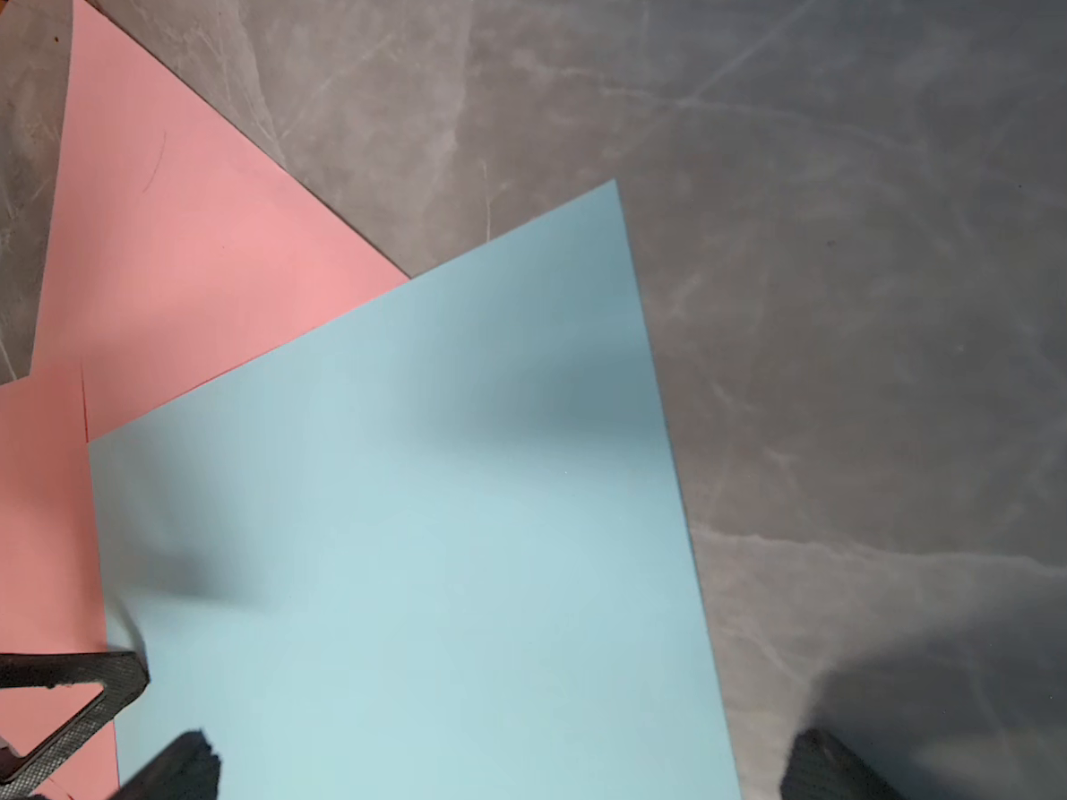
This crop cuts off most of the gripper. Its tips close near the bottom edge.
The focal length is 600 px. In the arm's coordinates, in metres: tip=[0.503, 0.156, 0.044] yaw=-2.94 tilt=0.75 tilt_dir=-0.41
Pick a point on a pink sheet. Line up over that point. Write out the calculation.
Pink sheet: pixel (183, 270)
Going straight down, the gripper lands at: (605, 683)
Gap right in the image ≈ -0.169 m
Gap up in the image ≈ 0.094 m
Image right, in the arm's axes = (cos(yaw), sin(yaw)) = (cos(-2.94), sin(-2.94)) = (-0.980, -0.200)
Image up, in the arm's axes = (-sin(yaw), cos(yaw)) = (0.200, -0.980)
Move = gap right × image right + gap up × image up = -0.169 × (-0.980, -0.200) + 0.094 × (0.200, -0.980) = (0.184, -0.058) m
New position = tip + move = (0.503, 0.156) + (0.184, -0.058) = (0.687, 0.098) m
Distance to move = √(0.184² + (-0.058)²) = 0.193 m
Already lined up (within 0.02 m)? 0.193 ≥ 0.02, so no
